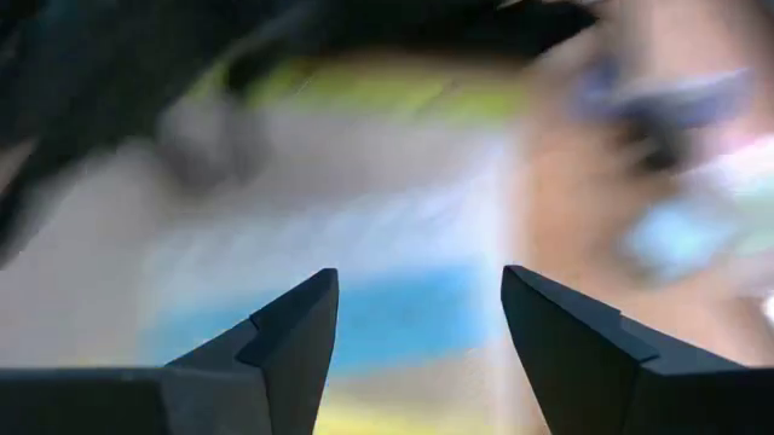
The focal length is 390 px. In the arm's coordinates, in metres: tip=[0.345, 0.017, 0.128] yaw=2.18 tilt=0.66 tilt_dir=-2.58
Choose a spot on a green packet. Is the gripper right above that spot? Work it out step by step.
Green packet: pixel (413, 94)
Where the gripper would land: (398, 315)
Gap right in the picture: about 0.012 m
Gap up in the picture: about 0.159 m
Picture right, in the arm's axes = (cos(yaw), sin(yaw)) = (cos(2.18), sin(2.18)) = (-0.572, 0.820)
Picture up, in the arm's axes = (-sin(yaw), cos(yaw)) = (-0.820, -0.572)
Move = gap right * picture right + gap up * picture up = 0.012 * (-0.572, 0.820) + 0.159 * (-0.820, -0.572) = (-0.137, -0.081) m
Goal = tip + move = (0.345, 0.017) + (-0.137, -0.081) = (0.208, -0.064) m
Distance to move = sqrt((-0.137)^2 + (-0.081)^2) = 0.159 m
Lined up (within 0.02 m)? 0.159 >= 0.02, so no
